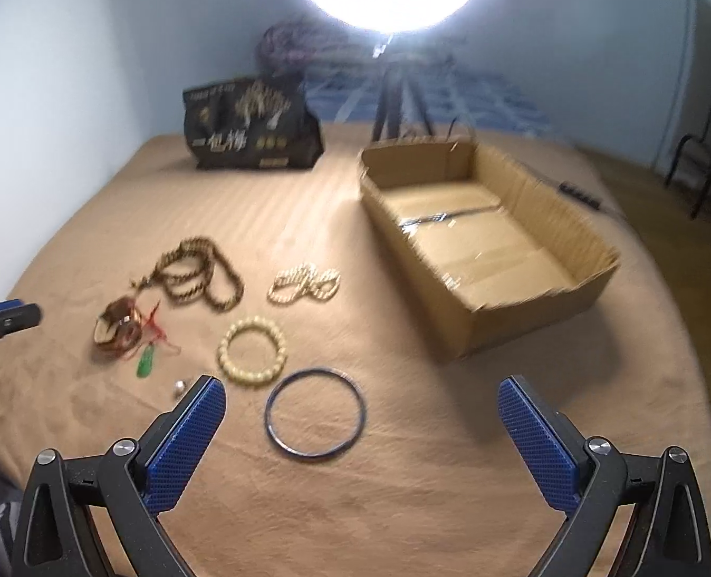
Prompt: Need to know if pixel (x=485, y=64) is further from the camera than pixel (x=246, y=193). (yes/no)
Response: Yes.

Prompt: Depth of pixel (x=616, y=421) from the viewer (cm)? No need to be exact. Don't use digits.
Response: Eighteen centimetres.

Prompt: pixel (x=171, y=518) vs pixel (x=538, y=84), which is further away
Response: Pixel (x=538, y=84).

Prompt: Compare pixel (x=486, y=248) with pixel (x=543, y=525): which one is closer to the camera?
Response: Pixel (x=543, y=525).

